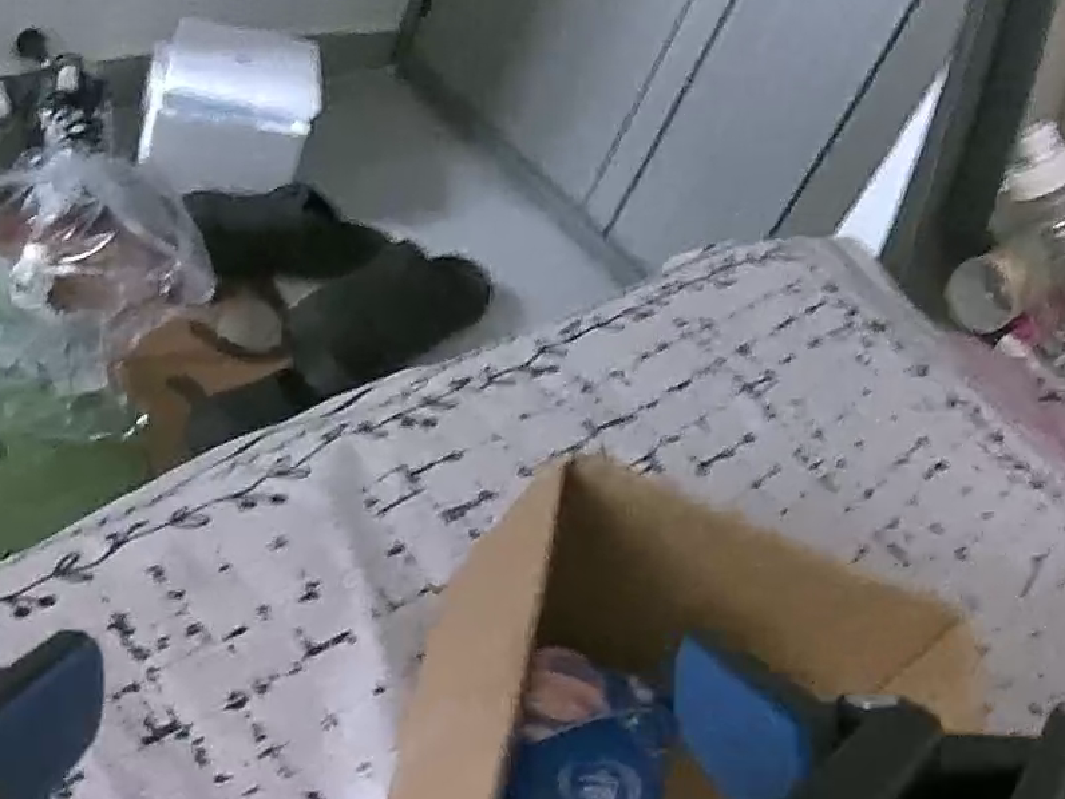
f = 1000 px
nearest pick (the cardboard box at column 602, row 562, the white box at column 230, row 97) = The cardboard box
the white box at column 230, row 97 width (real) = 20.3 cm
